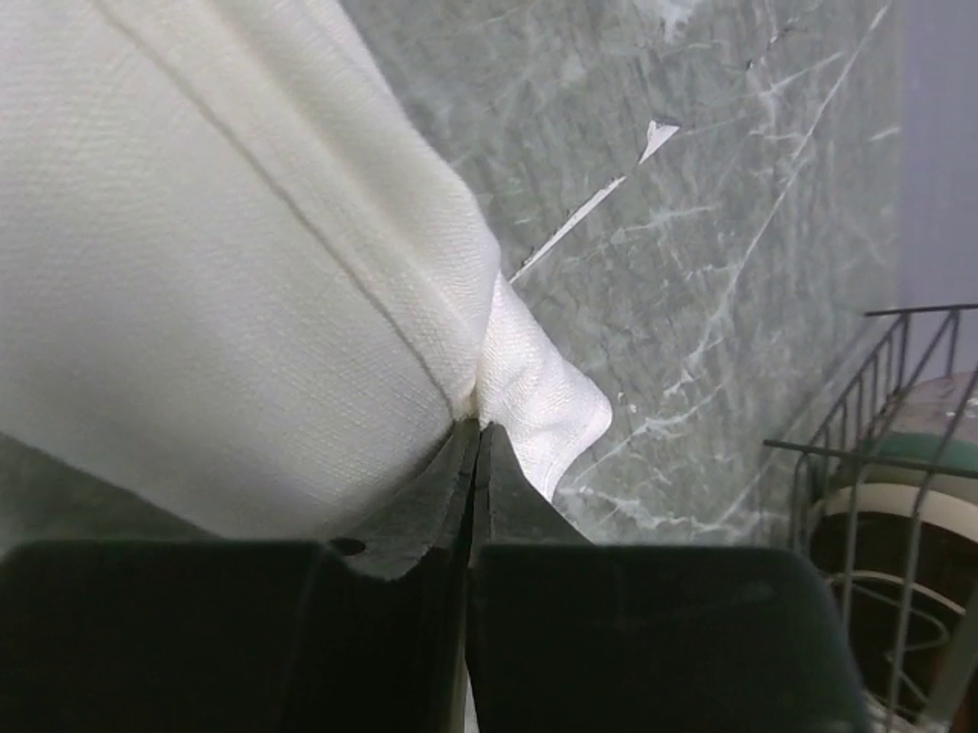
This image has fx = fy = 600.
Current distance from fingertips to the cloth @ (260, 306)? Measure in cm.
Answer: 6.3 cm
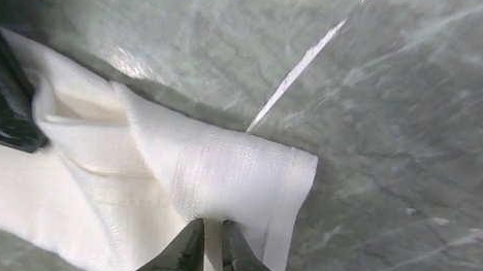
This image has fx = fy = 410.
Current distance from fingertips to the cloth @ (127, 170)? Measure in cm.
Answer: 4.6 cm
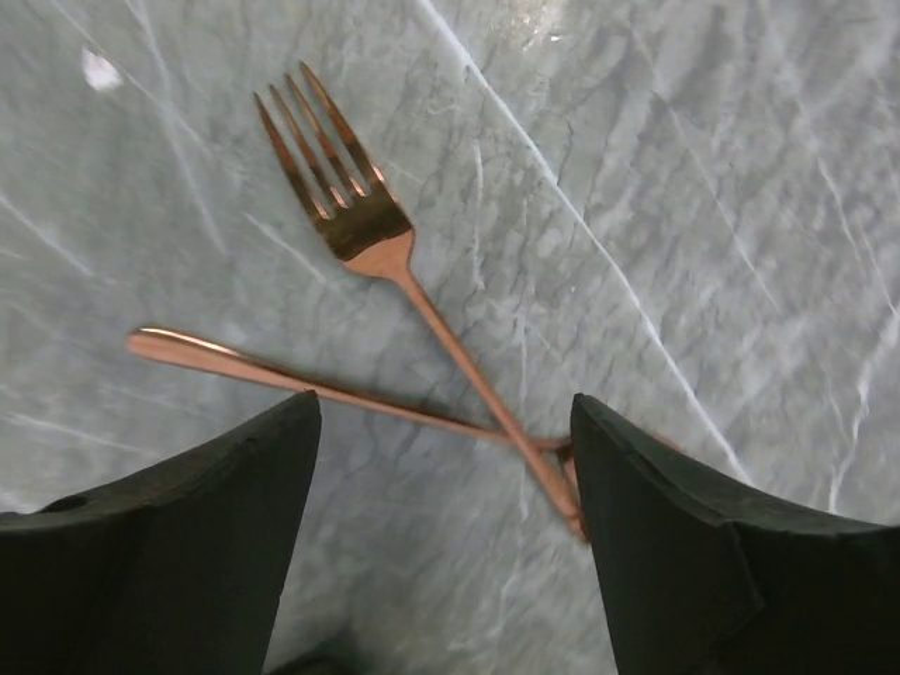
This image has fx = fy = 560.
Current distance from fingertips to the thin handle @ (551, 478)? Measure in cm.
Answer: 8.7 cm
